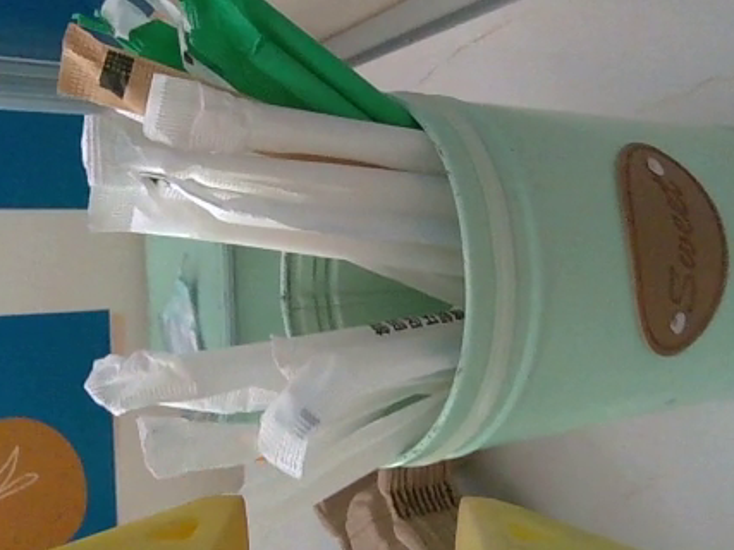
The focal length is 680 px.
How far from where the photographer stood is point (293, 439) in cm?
13.5

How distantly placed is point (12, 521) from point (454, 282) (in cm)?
69.0

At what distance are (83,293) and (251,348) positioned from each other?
61.7cm

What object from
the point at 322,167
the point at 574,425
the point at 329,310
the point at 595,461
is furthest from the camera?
the point at 595,461

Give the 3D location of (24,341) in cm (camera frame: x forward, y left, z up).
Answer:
(68.0, 35.2, -6.8)

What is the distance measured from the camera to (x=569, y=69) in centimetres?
32.5

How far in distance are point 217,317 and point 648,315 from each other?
0.381 m

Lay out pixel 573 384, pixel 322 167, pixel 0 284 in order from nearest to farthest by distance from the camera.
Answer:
pixel 322 167, pixel 573 384, pixel 0 284

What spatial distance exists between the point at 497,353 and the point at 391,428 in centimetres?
3.0

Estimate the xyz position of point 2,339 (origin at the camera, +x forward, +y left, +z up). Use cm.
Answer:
(66.8, 37.0, -6.5)

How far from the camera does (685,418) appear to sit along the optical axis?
0.278 meters

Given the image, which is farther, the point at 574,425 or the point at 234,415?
the point at 574,425

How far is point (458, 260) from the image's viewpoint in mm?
160

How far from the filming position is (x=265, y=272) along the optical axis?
0.515 meters

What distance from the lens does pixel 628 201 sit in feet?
0.574

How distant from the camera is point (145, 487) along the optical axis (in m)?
0.749

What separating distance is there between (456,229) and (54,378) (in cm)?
65.3

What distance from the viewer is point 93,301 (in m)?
0.712

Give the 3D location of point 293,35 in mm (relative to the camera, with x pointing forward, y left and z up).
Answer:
(144, 16, 51)

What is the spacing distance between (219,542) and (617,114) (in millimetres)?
279

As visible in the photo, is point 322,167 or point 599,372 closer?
point 322,167

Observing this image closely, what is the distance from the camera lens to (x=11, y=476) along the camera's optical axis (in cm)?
67.9
